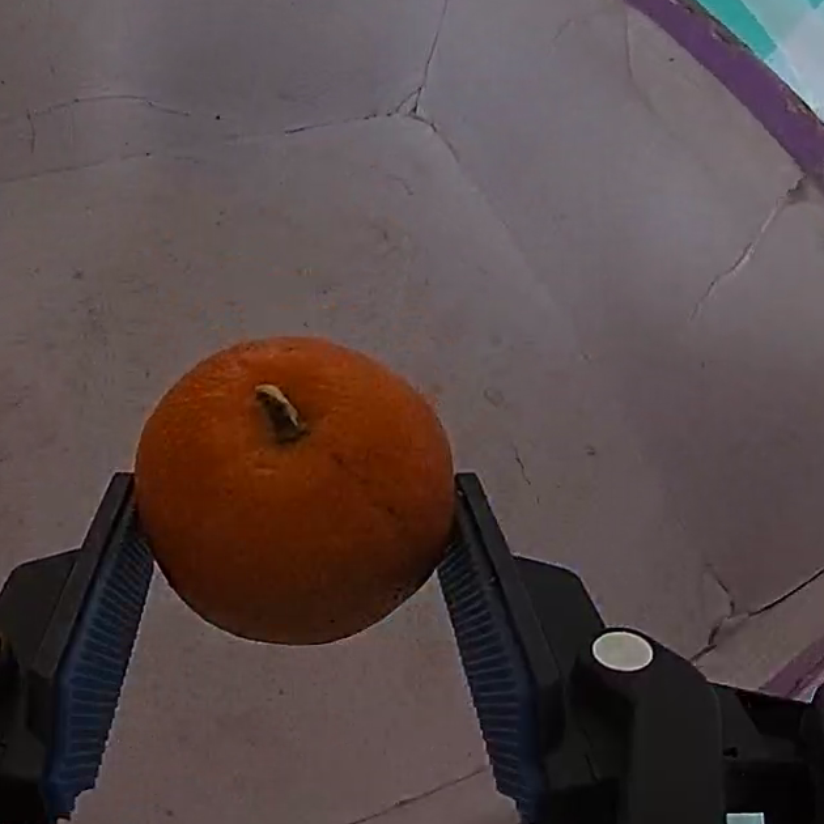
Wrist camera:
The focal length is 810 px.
Input: Please work out how wide the orange at x=291, y=467 is. Reply in plain English.
Output: That'd be about 43 mm.
